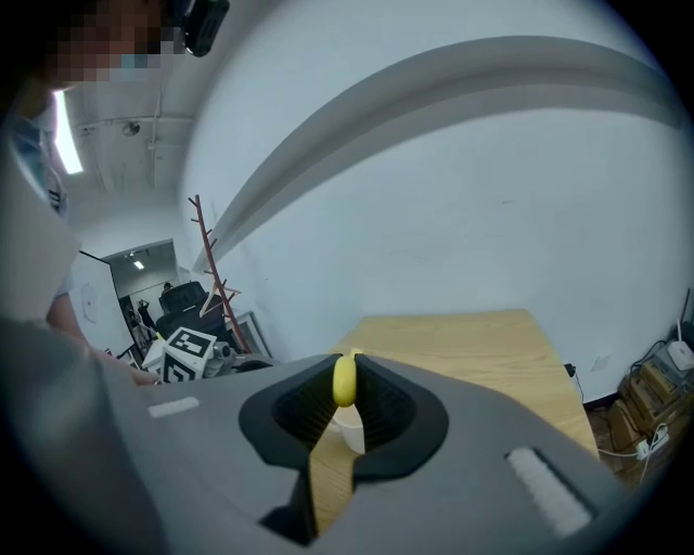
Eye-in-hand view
Need depth of the coat rack at (217, 285) from the camera. In inches, please.
Answer: 36.1 inches
the camera and the point at (408, 314) more than 10 inches apart? True or false?
Answer: True
Distance of the point at (337, 123) from the lens? In inches, please.
Answer: 17.4 inches
Range to the point at (248, 332)? In inches, please.
Answer: 52.7 inches
What distance separates the point at (440, 155) from the camera? In inches, please.
Answer: 14.9 inches
From the camera, how far is the point at (245, 359)? In inches, please.
Answer: 8.7 inches
Depth reading at the point at (296, 298)? In inches, please.
Answer: 36.0 inches
